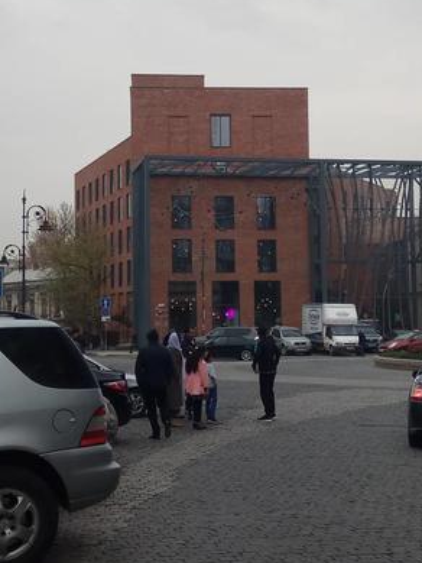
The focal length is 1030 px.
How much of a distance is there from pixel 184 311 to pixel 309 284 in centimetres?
946

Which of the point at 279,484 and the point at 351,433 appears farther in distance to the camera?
the point at 351,433

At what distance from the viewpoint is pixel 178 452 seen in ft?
48.0

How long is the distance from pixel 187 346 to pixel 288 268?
57.2 metres

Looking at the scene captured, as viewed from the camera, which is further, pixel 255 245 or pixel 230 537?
pixel 255 245

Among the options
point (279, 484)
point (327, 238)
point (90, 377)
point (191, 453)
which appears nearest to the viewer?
point (90, 377)

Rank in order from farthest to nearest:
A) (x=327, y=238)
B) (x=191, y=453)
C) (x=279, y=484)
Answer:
1. (x=327, y=238)
2. (x=191, y=453)
3. (x=279, y=484)

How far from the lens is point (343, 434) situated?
16.4m

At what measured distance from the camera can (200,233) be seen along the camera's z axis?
75511 mm

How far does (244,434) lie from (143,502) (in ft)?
20.8

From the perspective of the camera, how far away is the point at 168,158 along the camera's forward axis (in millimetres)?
69416

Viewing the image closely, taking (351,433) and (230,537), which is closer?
(230,537)

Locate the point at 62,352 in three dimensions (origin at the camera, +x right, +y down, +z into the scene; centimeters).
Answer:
(-111, 53, 781)

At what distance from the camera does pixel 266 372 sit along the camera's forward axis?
18.5 meters

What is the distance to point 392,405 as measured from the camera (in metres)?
22.0

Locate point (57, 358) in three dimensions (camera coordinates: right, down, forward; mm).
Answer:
(-1144, 569, 7762)

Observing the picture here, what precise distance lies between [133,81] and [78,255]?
14228 millimetres

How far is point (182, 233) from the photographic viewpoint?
75616 mm

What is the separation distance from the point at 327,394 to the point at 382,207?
4891 centimetres

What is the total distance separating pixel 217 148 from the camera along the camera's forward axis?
79646 mm

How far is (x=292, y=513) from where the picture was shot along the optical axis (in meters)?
9.53

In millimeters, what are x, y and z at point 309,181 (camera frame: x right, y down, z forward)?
(7207, -7254, 74795)

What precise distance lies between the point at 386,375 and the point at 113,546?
1098 inches
